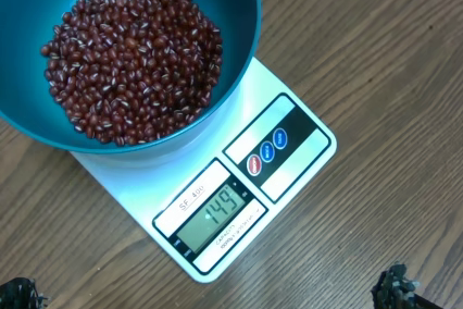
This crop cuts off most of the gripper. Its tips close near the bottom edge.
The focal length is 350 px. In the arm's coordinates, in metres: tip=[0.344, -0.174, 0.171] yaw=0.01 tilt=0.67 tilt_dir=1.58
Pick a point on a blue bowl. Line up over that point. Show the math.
Blue bowl: pixel (11, 9)
Going straight down, the gripper lands at: (207, 268)
Gap right in the image ≈ -0.127 m
Gap up in the image ≈ 0.162 m
Image right, in the arm's axes = (cos(yaw), sin(yaw)) = (cos(0.01), sin(0.01)) = (1.000, 0.010)
Image up, in the arm's axes = (-sin(yaw), cos(yaw)) = (-0.010, 1.000)
Move = gap right · image right + gap up · image up = -0.127 · (1.000, 0.010) + 0.162 · (-0.010, 1.000) = (-0.129, 0.161) m
New position = tip + move = (0.344, -0.174) + (-0.129, 0.161) = (0.215, -0.013) m
Length of the move = √((-0.129)² + 0.161²) = 0.206 m
Lined up before the move (within 0.02 m)? 0.206 ≥ 0.02, so no
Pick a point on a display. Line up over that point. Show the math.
Display: pixel (220, 209)
Going straight down, the gripper lands at: (207, 268)
Gap right in the image ≈ 0.009 m
Gap up in the image ≈ 0.042 m
Image right, in the arm's axes = (cos(yaw), sin(yaw)) = (cos(0.01), sin(0.01)) = (1.000, 0.010)
Image up, in the arm's axes = (-sin(yaw), cos(yaw)) = (-0.010, 1.000)
Move = gap right · image right + gap up · image up = 0.009 · (1.000, 0.010) + 0.042 · (-0.010, 1.000) = (0.009, 0.042) m
New position = tip + move = (0.344, -0.174) + (0.009, 0.042) = (0.353, -0.132) m
Length of the move = √(0.009² + 0.042²) = 0.043 m
Lined up before the move (within 0.02 m)? 0.043 ≥ 0.02, so no
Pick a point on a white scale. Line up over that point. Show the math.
White scale: pixel (204, 187)
Going straight down, the gripper lands at: (207, 268)
Gap right in the image ≈ -0.002 m
Gap up in the image ≈ 0.057 m
Image right, in the arm's axes = (cos(yaw), sin(yaw)) = (cos(0.01), sin(0.01)) = (1.000, 0.010)
Image up, in the arm's axes = (-sin(yaw), cos(yaw)) = (-0.010, 1.000)
Move = gap right · image right + gap up · image up = -0.002 · (1.000, 0.010) + 0.057 · (-0.010, 1.000) = (-0.003, 0.057) m
New position = tip + move = (0.344, -0.174) + (-0.003, 0.057) = (0.341, -0.117) m
Length of the move = √((-0.003)² + 0.057²) = 0.057 m
Lined up before the move (within 0.02 m)? 0.057 ≥ 0.02, so no
